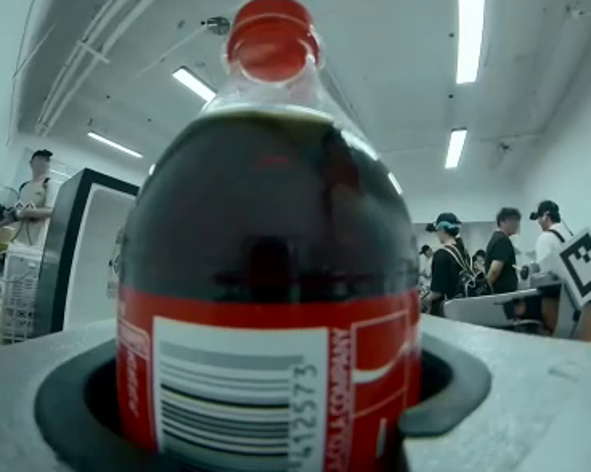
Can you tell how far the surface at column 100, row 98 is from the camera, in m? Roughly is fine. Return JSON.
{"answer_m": 3.09}
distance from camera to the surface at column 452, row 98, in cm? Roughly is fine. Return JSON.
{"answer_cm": 265}
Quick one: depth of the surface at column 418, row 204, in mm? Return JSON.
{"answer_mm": 5082}
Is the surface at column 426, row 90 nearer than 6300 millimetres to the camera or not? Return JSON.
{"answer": true}
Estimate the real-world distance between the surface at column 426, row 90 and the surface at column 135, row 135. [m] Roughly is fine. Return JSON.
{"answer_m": 5.56}
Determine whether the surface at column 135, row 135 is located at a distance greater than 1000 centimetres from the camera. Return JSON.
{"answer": false}
